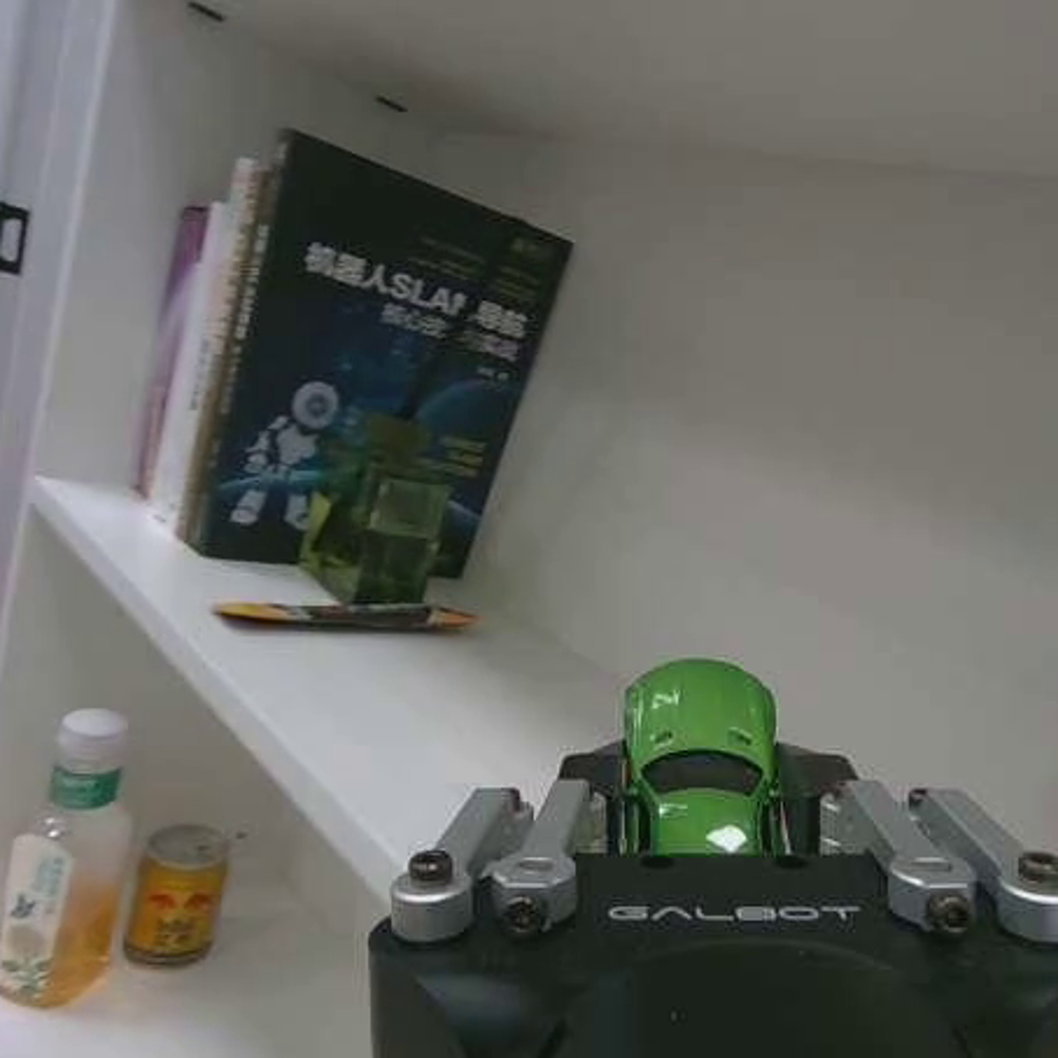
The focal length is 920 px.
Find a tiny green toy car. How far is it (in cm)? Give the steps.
Location: (697, 716)
Opposite edges: (625, 757), (774, 757)
Apparent size = 774 - 625 = 149 px
True size: about 3.3 cm
Depth = focal length * true size / apparent size = 920 * 3.3 / 149 = 20.4 cm
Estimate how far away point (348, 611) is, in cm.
52.0
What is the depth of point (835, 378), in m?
0.486
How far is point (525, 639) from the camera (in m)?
0.596
